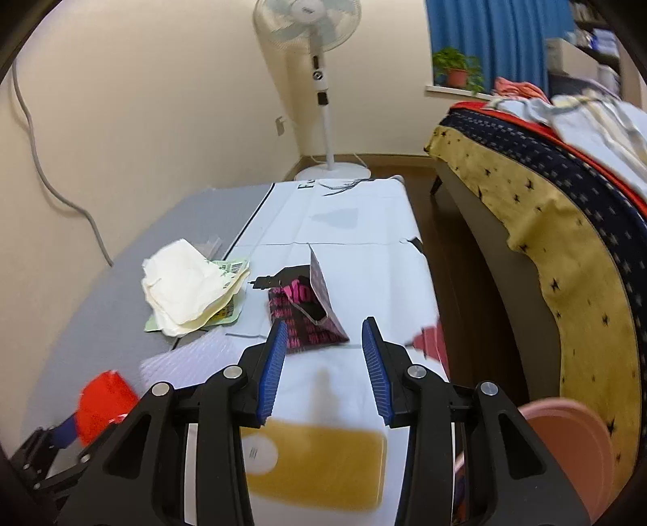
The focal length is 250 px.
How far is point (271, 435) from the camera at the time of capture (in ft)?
0.457

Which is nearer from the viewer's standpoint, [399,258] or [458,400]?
[458,400]

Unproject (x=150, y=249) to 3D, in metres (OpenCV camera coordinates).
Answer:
(-0.288, -0.027, 0.343)

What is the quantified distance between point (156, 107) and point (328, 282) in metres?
0.519

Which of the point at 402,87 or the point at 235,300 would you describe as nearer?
the point at 235,300

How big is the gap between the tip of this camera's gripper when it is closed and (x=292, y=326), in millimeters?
78

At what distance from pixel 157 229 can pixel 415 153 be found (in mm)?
1361

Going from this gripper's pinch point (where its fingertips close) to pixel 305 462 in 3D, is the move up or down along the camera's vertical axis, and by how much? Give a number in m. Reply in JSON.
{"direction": "down", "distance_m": 0.090}

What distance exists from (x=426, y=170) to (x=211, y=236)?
1338mm

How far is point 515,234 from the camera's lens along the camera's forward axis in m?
0.330

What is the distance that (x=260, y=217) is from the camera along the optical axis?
1.212 ft

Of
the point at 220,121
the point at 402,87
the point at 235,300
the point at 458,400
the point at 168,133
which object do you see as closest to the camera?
the point at 458,400

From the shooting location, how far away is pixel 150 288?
0.223 meters

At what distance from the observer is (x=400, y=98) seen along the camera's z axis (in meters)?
1.078

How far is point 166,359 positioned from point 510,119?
2.353 ft

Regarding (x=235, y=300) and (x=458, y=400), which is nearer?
(x=458, y=400)

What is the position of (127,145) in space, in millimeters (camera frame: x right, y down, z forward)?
(-367, -226, 316)

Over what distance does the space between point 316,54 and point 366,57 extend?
1.011ft

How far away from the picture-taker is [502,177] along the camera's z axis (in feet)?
1.315

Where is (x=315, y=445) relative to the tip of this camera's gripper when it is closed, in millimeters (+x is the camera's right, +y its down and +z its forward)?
(-6, 81, 3)

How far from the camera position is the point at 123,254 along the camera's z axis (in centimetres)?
34.4

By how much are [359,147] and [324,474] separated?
4.784 ft

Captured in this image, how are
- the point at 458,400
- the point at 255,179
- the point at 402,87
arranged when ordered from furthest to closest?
the point at 402,87 → the point at 255,179 → the point at 458,400

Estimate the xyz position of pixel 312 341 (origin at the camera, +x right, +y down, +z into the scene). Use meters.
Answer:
(-0.009, 0.060, 0.191)

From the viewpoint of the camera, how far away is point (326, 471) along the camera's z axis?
117 mm

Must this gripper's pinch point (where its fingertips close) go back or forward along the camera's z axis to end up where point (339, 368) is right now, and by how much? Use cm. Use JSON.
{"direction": "forward", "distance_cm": 4.7}

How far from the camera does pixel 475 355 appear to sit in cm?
50.7
